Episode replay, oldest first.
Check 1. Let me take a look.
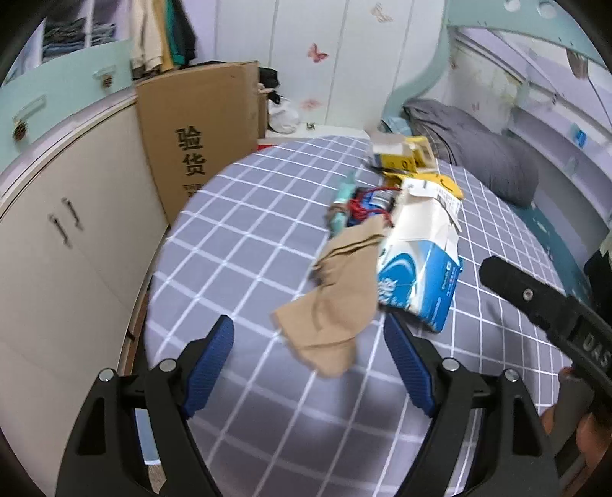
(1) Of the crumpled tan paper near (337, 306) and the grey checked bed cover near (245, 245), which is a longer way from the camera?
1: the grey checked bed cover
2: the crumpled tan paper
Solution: 1
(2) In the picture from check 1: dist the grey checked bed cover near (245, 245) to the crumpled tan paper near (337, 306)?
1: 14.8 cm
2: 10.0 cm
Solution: 2
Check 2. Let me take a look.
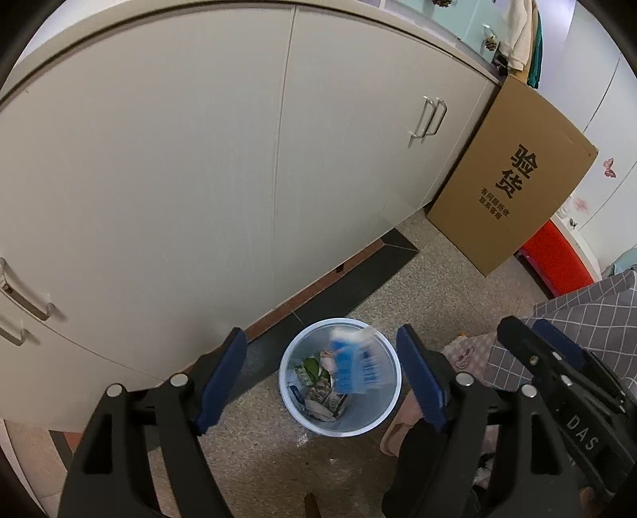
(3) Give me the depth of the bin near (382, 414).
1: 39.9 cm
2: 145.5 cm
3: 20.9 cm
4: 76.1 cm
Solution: 1
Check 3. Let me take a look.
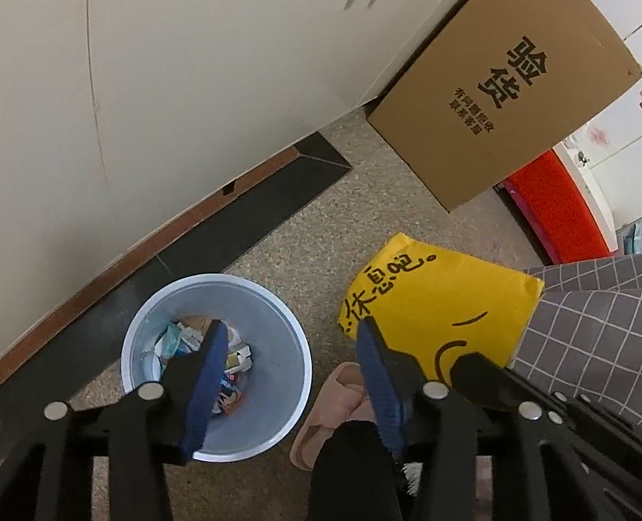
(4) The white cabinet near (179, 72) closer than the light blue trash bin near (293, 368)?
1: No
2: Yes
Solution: 2
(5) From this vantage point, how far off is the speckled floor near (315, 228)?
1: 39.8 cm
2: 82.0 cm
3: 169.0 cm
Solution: 2
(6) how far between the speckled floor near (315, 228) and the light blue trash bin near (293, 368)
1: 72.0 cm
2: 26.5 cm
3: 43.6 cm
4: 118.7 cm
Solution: 3
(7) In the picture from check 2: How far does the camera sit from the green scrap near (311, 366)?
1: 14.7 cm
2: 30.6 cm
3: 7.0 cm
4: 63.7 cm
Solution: 4
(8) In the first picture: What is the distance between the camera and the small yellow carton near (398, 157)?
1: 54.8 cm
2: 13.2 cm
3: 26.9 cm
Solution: 3
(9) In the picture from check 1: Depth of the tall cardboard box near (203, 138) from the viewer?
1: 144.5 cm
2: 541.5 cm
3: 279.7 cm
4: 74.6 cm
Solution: 4
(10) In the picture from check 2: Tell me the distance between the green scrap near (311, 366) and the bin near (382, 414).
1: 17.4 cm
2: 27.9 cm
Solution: 2
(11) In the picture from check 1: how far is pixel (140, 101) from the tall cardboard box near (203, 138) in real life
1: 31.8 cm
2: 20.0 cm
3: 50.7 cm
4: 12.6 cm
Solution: 1
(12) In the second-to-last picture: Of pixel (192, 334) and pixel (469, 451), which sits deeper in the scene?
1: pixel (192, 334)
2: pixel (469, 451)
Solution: 1
